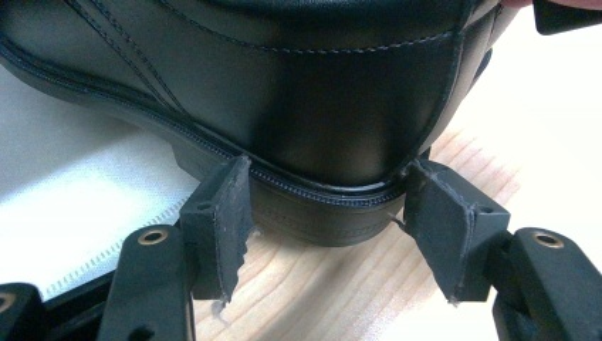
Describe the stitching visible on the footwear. Lines of stitching along the seams and sole edge
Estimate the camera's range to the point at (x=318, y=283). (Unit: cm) 14.0 centimetres
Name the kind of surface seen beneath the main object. It is a light surface with a wood-grain look.
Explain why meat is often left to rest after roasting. Resting helps the meat keep more of its juices when it is carved.
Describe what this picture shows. The heel end of a black leather shoe or boot sits between the two dark, worn jaws of a gripper, above a light wood-grain surface with a pale material to the left.
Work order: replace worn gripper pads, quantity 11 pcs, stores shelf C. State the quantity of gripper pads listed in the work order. The work order lists 11 pcs of gripper pads.
